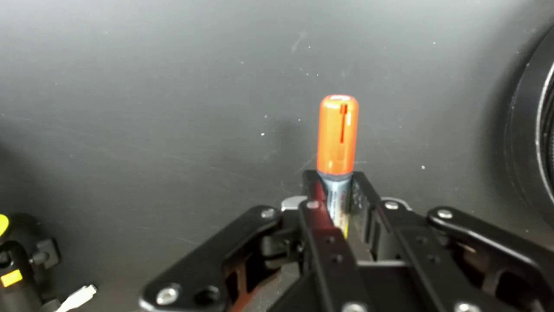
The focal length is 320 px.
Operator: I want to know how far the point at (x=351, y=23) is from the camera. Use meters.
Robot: Looks like 0.207 m.
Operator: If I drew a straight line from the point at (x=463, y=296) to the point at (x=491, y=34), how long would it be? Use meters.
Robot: That's roughly 0.199 m.
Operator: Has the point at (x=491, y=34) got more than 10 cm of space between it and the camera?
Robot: yes
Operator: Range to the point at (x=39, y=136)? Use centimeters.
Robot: Roughly 23.3 cm.
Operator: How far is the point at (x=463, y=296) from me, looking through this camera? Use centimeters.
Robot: 7.3 cm from the camera.
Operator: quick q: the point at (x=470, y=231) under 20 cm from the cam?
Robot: yes
